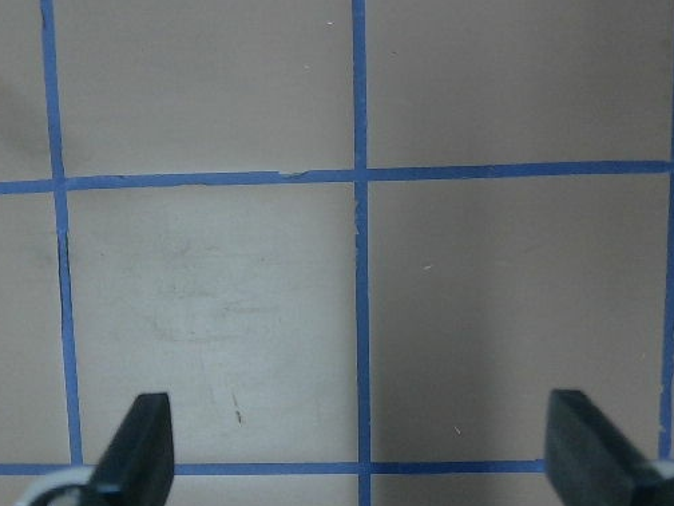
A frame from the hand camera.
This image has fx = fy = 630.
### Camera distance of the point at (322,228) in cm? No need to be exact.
49

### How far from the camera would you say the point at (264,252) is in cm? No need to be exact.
49

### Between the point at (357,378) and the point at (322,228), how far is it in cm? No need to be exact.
12

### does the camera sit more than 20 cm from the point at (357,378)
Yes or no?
yes

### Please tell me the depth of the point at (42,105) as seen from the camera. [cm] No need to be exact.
48

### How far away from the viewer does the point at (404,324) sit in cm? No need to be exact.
50

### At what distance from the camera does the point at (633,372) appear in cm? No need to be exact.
50

